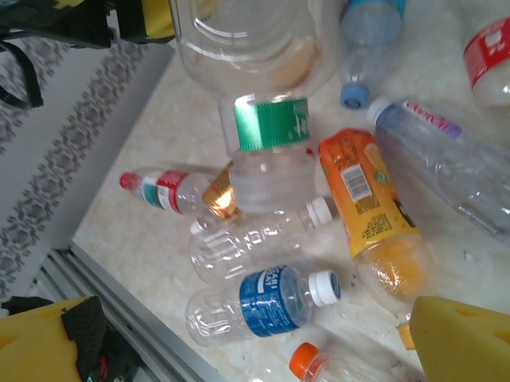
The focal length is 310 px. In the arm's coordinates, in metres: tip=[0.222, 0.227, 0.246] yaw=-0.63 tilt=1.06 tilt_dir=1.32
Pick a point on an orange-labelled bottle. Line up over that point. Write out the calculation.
Orange-labelled bottle: pixel (362, 199)
Going straight down, the gripper lands at: (407, 344)
Gap right in the picture ~ -0.001 m
Gap up in the picture ~ 0.115 m
Picture right, in the arm's axes = (cos(yaw), sin(yaw)) = (cos(-0.63), sin(-0.63)) = (0.808, -0.589)
Picture up, in the arm's axes = (-sin(yaw), cos(yaw)) = (0.589, 0.808)
Move = gap right * picture right + gap up * picture up = -0.001 * (0.808, -0.589) + 0.115 * (0.589, 0.808) = (0.067, 0.094) m
New position = tip + move = (0.222, 0.227) + (0.067, 0.094) = (0.289, 0.321) m
Distance to move = sqrt(0.067**2 + 0.094**2) = 0.115 m
Lined up already (within 0.02 m)? 0.115 >= 0.02, so no
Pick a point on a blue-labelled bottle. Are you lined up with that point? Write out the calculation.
Blue-labelled bottle: pixel (267, 302)
Going straight down, the gripper lands at: (407, 344)
Gap right in the picture ~ -0.102 m
Gap up in the picture ~ 0.036 m
Picture right, in the arm's axes = (cos(yaw), sin(yaw)) = (cos(-0.63), sin(-0.63)) = (0.808, -0.589)
Picture up, in the arm's axes = (-sin(yaw), cos(yaw)) = (0.589, 0.808)
Move = gap right * picture right + gap up * picture up = -0.102 * (0.808, -0.589) + 0.036 * (0.589, 0.808) = (-0.061, 0.089) m
New position = tip + move = (0.222, 0.227) + (-0.061, 0.089) = (0.161, 0.316) m
Distance to move = sqrt((-0.061)**2 + 0.089**2) = 0.108 m
Lined up (within 0.02 m)? 0.108 >= 0.02, so no
